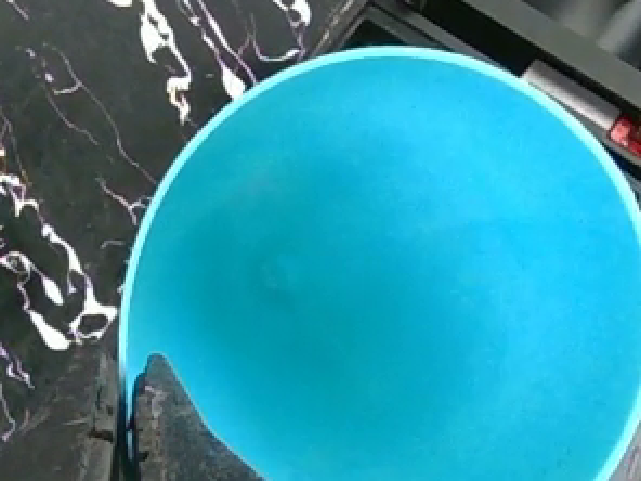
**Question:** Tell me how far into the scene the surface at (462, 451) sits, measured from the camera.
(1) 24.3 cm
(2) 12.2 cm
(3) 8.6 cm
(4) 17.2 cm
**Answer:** 4

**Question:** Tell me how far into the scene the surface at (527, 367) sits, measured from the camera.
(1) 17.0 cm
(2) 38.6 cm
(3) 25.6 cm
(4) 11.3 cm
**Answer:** 1

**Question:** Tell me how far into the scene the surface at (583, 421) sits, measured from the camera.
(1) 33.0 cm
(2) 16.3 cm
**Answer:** 2

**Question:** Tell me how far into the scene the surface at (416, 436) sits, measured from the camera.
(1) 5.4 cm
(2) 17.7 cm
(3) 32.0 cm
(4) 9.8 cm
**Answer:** 2

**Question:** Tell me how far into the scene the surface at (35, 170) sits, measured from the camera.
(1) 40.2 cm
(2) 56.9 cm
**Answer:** 1

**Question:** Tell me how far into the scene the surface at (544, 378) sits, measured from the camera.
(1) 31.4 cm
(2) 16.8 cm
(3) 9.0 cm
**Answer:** 2

